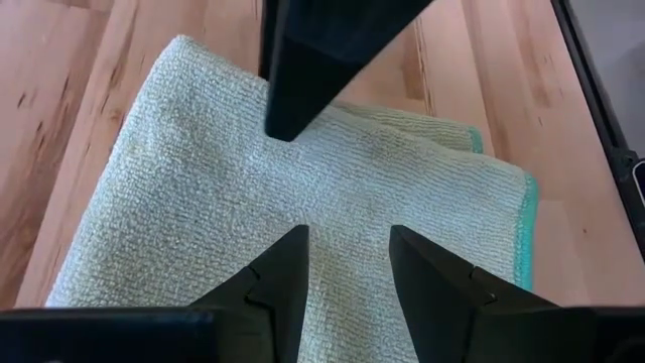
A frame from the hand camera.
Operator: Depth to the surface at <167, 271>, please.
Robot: 12.6 cm
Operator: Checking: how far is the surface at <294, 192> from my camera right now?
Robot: 14.6 cm
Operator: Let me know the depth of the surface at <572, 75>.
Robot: 25.1 cm
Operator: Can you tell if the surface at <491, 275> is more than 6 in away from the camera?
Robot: No
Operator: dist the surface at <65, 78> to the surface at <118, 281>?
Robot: 9.9 cm
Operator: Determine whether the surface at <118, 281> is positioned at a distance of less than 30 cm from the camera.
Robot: Yes
